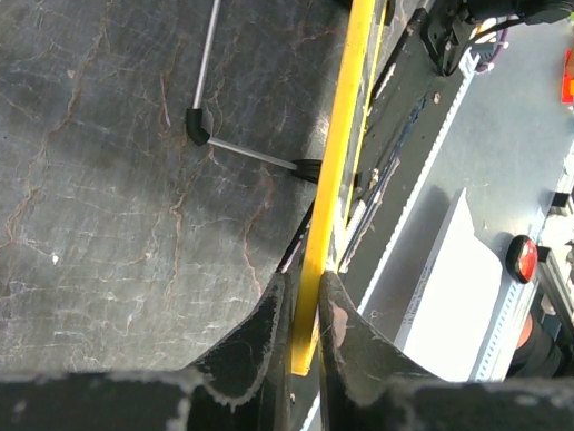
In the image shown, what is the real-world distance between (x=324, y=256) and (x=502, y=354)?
728mm

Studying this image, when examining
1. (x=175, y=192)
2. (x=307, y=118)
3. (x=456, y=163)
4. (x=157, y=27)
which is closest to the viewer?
(x=157, y=27)

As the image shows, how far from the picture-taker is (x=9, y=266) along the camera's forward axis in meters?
0.270

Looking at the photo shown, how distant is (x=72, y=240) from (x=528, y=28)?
67.4 cm

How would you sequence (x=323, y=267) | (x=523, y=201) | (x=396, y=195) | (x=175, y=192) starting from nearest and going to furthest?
(x=323, y=267), (x=175, y=192), (x=396, y=195), (x=523, y=201)

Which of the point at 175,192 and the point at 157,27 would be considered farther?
the point at 175,192

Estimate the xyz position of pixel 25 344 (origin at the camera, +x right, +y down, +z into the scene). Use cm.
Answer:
(-15.0, 7.4, 28.0)

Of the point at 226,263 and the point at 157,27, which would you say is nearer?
the point at 157,27

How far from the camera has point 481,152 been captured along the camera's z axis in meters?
0.626

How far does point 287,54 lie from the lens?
381mm

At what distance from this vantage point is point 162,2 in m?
0.308

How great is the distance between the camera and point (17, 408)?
3.5 centimetres

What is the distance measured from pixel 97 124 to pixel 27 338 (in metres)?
0.130

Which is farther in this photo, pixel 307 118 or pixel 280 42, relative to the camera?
pixel 307 118

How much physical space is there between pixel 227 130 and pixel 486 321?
50.0 cm

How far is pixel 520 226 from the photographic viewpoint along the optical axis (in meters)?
0.746

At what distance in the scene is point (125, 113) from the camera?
0.302 metres

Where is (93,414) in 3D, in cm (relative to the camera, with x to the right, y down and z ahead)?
(-1.4, 1.4, 3.4)

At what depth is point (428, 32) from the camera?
1.620ft

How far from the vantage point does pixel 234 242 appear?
372 mm

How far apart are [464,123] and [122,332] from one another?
0.463 meters

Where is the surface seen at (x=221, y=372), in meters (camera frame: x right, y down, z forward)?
(-0.010, 0.025, 0.078)

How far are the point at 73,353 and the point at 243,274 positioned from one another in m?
0.132
